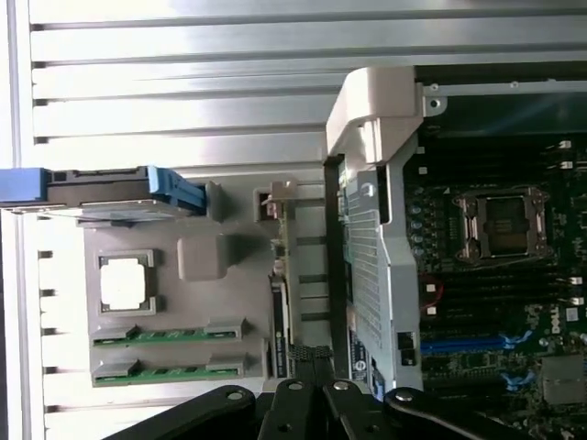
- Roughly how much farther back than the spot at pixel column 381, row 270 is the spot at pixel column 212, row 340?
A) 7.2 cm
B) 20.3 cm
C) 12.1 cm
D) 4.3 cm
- C)
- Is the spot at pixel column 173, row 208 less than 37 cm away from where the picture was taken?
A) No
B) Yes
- B)
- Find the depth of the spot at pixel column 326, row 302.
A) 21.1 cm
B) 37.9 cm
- B)
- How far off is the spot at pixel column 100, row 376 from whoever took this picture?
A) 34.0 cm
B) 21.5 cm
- A)
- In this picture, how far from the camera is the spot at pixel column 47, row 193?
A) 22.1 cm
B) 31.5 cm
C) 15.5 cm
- A)
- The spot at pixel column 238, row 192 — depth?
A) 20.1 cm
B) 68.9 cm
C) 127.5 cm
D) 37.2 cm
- D)
